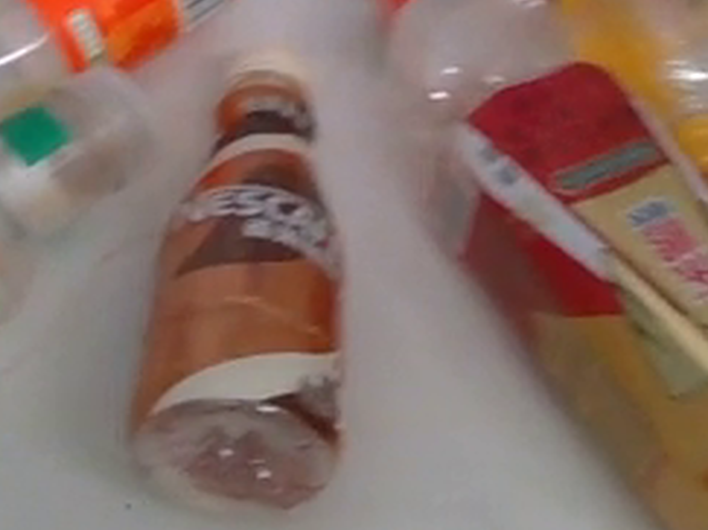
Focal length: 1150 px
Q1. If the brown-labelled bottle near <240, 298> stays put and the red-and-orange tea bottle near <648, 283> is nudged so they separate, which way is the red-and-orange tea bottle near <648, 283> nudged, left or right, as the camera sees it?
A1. right

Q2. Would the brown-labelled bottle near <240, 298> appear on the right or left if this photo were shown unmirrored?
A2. left

